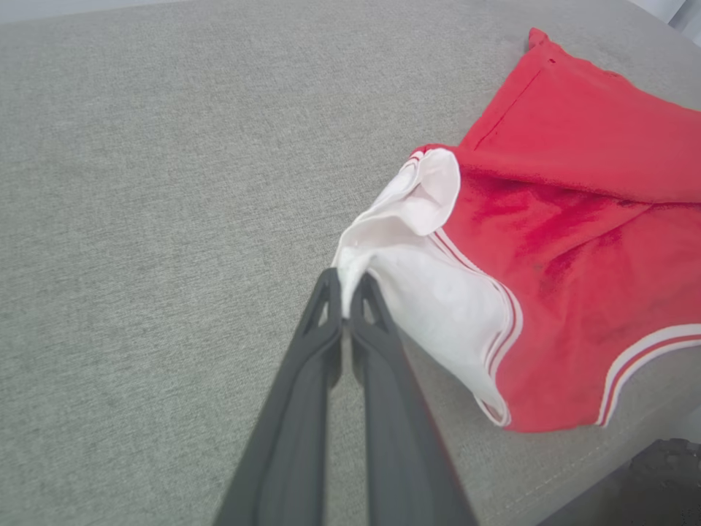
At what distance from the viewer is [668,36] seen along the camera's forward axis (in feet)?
1.453

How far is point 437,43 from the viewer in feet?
1.098

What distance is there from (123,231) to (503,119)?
0.924ft

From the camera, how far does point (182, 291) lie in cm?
19.1

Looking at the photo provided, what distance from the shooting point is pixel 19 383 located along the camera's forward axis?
0.164 m

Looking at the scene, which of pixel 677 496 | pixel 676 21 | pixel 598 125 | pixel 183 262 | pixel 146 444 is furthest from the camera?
pixel 676 21

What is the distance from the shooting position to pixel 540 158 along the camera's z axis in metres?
0.253

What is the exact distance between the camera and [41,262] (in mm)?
188

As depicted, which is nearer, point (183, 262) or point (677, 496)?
point (183, 262)

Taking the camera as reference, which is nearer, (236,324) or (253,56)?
(236,324)

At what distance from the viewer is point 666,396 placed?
0.206m

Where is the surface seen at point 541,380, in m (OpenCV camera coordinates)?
(0.103, 0.064, 0.189)

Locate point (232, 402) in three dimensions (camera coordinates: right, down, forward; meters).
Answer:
(-0.056, 0.067, 0.173)

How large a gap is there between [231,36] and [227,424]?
0.312 m

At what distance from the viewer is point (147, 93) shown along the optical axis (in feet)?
0.841

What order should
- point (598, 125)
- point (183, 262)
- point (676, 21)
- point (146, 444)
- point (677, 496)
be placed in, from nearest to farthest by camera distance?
point (146, 444), point (183, 262), point (598, 125), point (677, 496), point (676, 21)

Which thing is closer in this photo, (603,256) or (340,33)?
(603,256)

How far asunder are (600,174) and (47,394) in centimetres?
35.5

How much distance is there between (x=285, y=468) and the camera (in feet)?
0.186

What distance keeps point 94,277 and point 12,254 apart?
0.158ft

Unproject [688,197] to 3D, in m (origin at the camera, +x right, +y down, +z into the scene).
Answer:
(0.257, -0.050, 0.251)

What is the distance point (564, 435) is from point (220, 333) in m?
0.191

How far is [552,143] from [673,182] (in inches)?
3.75
